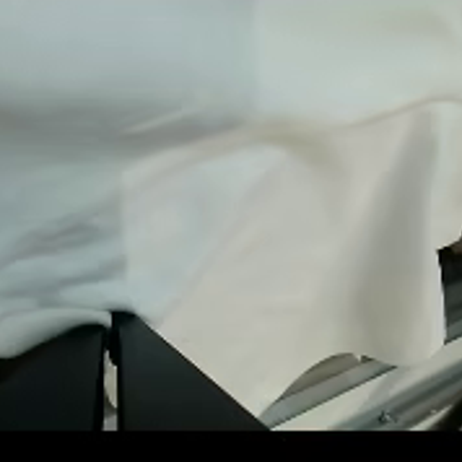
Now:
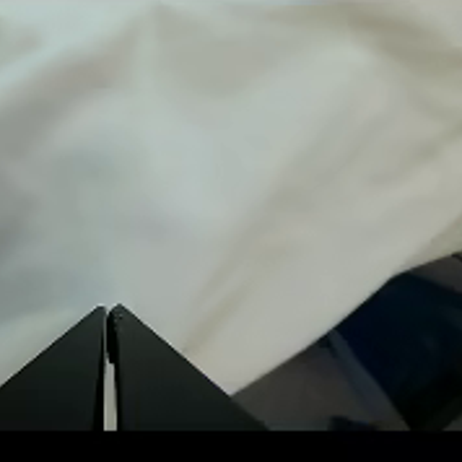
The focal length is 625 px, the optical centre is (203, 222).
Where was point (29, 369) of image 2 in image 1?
on the gripper
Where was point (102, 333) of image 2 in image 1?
on the gripper
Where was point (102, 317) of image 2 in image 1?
on the gripper
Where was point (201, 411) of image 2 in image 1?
on the gripper
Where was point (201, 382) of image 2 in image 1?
on the gripper
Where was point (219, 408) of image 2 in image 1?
on the gripper
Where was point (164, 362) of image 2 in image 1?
on the gripper
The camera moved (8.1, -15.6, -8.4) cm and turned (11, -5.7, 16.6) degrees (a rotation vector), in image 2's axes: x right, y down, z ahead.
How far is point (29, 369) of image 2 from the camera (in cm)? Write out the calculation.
Match in image 1: it moves with the camera, so can't triangulate
Depth by eye: about 11.9 cm
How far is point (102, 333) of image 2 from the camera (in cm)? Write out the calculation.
Match in image 1: it moves with the camera, so can't triangulate
Depth by eye: about 14.1 cm
